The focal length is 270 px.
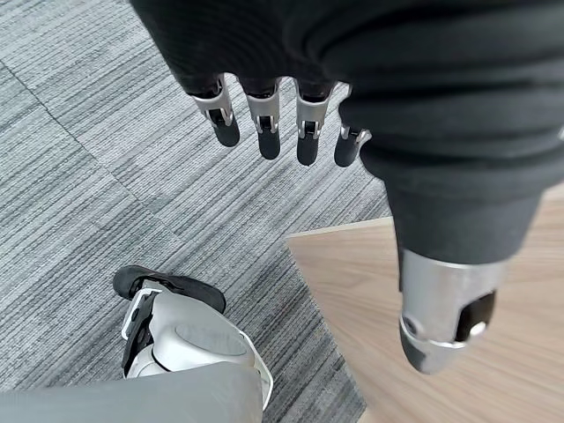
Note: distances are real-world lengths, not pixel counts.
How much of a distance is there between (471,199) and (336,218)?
1.808 ft

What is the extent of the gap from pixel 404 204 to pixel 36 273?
0.562 m

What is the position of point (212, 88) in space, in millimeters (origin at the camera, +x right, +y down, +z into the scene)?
(-34, -63, 125)

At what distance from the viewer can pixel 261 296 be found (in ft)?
1.755

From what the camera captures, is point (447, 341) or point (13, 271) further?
point (13, 271)

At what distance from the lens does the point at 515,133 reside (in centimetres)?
4.7

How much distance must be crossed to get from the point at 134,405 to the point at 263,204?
469 mm

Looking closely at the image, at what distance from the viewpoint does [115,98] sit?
48.2 centimetres

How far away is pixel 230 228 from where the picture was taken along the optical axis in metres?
0.526

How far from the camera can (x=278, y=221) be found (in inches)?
21.95

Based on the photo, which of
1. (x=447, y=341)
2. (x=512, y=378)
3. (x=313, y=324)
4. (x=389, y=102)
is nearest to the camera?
(x=389, y=102)

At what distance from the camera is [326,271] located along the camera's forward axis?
0.407m

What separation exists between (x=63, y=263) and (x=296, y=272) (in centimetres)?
39.6

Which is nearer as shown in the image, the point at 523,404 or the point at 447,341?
the point at 447,341

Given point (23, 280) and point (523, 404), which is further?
point (23, 280)

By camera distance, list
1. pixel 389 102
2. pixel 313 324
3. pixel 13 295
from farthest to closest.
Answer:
pixel 313 324, pixel 13 295, pixel 389 102

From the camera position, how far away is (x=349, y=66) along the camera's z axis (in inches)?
2.14

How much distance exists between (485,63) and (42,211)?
0.578 meters

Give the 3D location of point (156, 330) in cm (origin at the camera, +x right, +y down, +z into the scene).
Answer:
(-9.7, 7.6, 20.3)

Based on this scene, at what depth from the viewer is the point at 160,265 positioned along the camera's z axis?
1.587ft

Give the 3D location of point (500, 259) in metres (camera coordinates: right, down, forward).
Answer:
(0.048, 0.007, 0.062)

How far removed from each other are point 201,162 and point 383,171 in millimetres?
503

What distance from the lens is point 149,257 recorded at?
48.0cm
